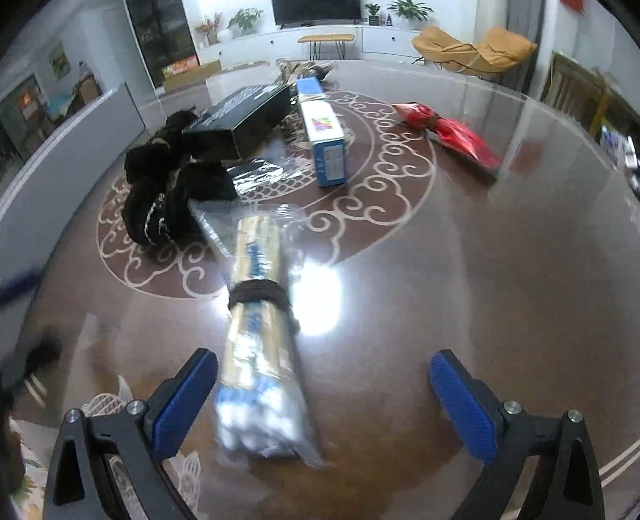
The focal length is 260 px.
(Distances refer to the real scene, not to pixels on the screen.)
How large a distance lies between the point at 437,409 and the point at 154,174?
0.255 metres

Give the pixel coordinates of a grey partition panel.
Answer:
(64,147)

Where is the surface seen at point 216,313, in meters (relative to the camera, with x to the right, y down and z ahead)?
(-0.054, 0.027, 0.127)

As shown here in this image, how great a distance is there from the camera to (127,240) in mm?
167

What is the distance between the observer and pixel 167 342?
119mm

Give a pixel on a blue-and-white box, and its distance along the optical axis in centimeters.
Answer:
(325, 143), 14.4 centimeters

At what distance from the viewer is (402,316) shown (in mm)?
117

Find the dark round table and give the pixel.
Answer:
(488, 283)

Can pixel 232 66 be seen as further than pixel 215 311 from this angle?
Yes

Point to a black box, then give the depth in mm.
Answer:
[242, 122], 188 mm

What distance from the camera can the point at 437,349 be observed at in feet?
0.349

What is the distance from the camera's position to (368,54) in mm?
1889

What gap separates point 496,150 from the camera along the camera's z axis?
0.624 ft

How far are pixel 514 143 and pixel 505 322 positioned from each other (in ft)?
0.713

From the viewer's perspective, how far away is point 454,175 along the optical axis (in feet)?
0.556

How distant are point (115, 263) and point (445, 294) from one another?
22.5 cm

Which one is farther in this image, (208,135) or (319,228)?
(208,135)

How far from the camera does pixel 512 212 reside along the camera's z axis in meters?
0.147

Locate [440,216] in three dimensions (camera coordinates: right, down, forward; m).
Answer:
(0.075, -0.028, 0.148)

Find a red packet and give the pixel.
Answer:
[450, 133]

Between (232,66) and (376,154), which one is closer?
(376,154)

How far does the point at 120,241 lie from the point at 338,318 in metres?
0.186
